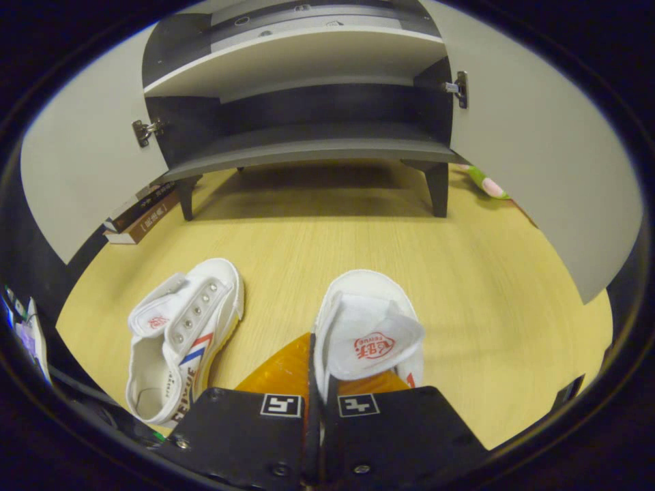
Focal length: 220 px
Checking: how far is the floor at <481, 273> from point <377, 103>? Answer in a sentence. It's about 0.440 m.
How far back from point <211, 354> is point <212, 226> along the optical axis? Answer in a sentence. It's 0.200 m farther away.
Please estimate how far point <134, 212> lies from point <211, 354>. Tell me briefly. Around 0.422 m, point to point.
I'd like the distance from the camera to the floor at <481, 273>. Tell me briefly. Depth: 0.223 m.
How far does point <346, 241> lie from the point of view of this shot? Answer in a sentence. That's 0.292 m.
